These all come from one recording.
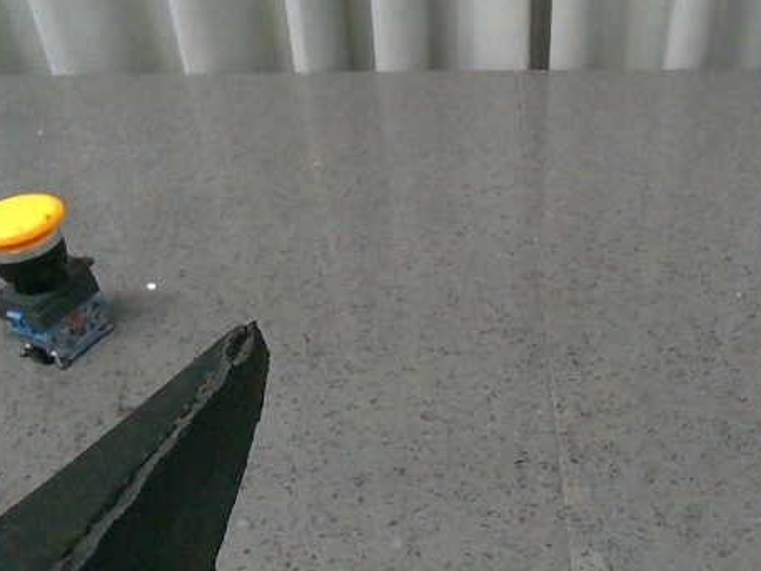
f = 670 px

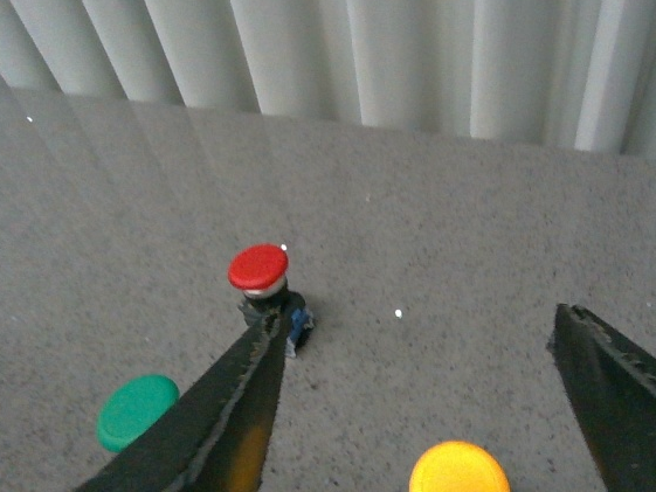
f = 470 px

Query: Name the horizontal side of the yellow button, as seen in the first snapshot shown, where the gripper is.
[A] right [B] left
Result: [A] right
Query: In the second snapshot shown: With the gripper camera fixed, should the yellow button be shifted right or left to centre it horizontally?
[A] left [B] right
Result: [A] left
